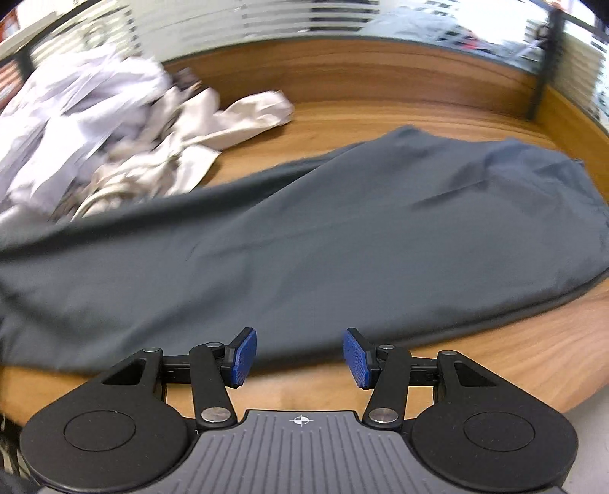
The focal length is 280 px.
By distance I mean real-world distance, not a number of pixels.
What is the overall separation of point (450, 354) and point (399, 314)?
156 mm

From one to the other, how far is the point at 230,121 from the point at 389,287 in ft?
1.221

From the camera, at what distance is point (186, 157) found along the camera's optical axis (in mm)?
370

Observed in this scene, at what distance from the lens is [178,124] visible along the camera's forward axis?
15.37 inches

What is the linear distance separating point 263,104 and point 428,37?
1.176 feet

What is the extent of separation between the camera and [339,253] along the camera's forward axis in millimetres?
272

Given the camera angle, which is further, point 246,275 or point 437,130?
point 437,130

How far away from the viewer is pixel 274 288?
0.257 metres

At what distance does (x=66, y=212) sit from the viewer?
1.041ft

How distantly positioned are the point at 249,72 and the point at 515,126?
0.586 meters

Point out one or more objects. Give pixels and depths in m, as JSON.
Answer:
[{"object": "table", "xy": [514, 361], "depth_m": 0.201}, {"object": "white shirt", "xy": [76, 114], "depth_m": 0.289}, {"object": "grey garment", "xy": [324, 244], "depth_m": 0.278}]

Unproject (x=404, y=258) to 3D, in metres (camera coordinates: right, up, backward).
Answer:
(0.104, -0.001, -0.263)

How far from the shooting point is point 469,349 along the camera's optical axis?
0.700 ft

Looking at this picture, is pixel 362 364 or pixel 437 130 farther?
pixel 437 130

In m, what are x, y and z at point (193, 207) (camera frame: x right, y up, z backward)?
(-0.119, 0.057, -0.305)

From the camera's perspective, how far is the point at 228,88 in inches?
18.58

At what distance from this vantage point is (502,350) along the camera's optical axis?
8.20 inches

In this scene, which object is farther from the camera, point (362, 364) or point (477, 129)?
point (477, 129)
